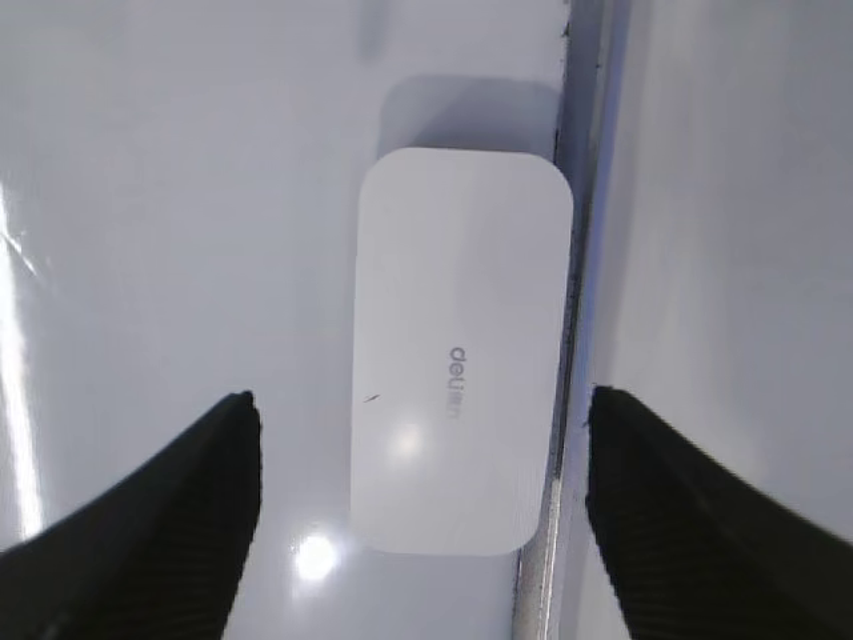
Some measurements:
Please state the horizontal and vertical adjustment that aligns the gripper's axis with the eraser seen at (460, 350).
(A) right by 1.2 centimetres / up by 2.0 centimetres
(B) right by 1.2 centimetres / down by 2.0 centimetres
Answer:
B
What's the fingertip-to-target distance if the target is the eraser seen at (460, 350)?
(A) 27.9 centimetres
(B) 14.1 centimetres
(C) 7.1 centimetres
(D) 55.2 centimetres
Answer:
C
